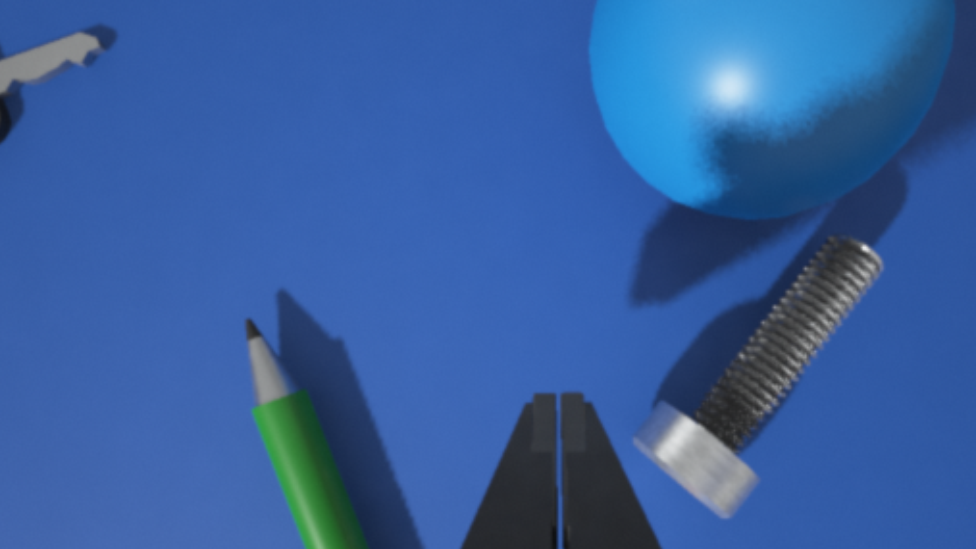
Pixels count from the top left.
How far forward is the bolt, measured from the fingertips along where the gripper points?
1.8 centimeters.
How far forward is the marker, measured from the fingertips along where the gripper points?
0.5 centimeters.
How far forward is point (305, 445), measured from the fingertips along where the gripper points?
1.2 centimeters.
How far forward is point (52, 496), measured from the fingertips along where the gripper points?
1.3 centimeters.
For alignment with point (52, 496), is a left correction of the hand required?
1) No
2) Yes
2)
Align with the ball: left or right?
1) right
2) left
1)
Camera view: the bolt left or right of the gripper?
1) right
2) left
1)
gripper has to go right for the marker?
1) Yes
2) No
2)
